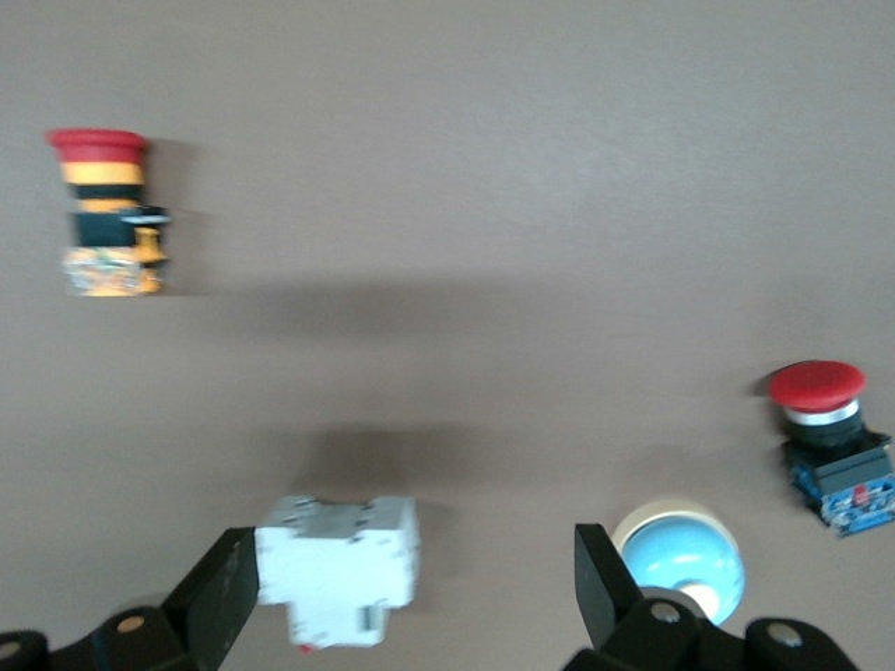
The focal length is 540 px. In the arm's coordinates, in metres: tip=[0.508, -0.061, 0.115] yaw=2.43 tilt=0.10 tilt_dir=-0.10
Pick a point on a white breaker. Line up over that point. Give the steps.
White breaker: pixel (340, 562)
Spot straight below the gripper: (446, 409)
Error right in the picture ≈ -0.051 m
Error up in the picture ≈ -0.069 m
Picture right, in the arm's axes = (cos(yaw), sin(yaw)) = (cos(2.43), sin(2.43)) = (-0.757, 0.653)
Picture up, in the arm's axes = (-sin(yaw), cos(yaw)) = (-0.653, -0.757)
Move = error right × picture right + error up × picture up = -0.051 × (-0.757, 0.653) + (-0.069) × (-0.653, -0.757) = (0.084, 0.019) m
Goal = tip + move = (0.508, -0.061) + (0.084, 0.019) = (0.592, -0.042) m
Distance to move = √(0.084² + 0.019²) = 0.086 m
Lined up before the move (within 0.02 m)? 0.086 ≥ 0.02, so no
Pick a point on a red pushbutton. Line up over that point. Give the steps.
Red pushbutton: pixel (815, 387)
Spot straight below the gripper: (446, 409)
Error right in the picture ≈ 0.172 m
Error up in the picture ≈ 0.020 m
Picture right, in the arm's axes = (cos(yaw), sin(yaw)) = (cos(2.43), sin(2.43)) = (-0.757, 0.653)
Picture up, in the arm's axes = (-sin(yaw), cos(yaw)) = (-0.653, -0.757)
Move = error right × picture right + error up × picture up = 0.172 × (-0.757, 0.653) + 0.020 × (-0.653, -0.757) = (-0.143, 0.097) m
Goal = tip + move = (0.508, -0.061) + (-0.143, 0.097) = (0.365, 0.036) m
Distance to move = √((-0.143)² + 0.097²) = 0.173 m
Lined up before the move (within 0.02 m)? 0.173 ≥ 0.02, so no
